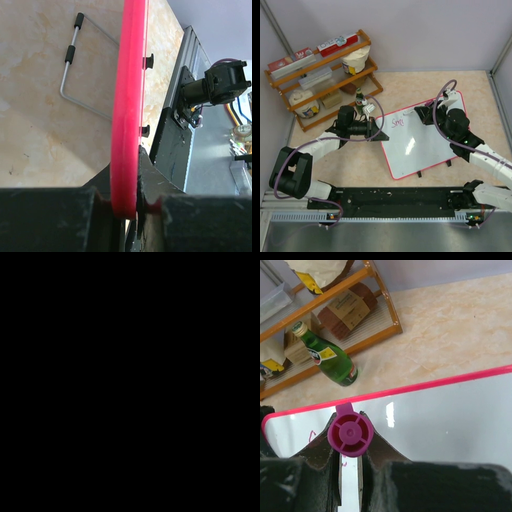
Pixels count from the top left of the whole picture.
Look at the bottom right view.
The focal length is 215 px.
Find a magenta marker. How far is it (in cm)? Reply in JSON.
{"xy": [350, 433], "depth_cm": 7.8}
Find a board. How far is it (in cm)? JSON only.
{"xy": [451, 419], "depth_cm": 17.6}
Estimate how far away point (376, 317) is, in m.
0.574
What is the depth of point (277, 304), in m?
0.550
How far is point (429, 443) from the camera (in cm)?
18.7
